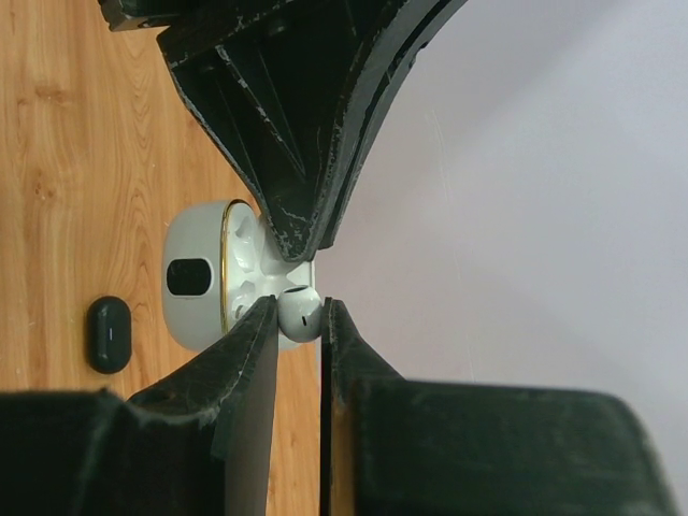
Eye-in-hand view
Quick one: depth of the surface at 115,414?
3.7cm
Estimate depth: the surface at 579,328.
58.4cm
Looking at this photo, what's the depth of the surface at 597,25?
59.6cm
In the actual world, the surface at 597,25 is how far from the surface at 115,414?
72.0cm
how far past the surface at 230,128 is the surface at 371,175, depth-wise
56.3cm
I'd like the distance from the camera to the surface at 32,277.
34.8cm
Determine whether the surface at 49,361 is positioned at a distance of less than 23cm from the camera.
No
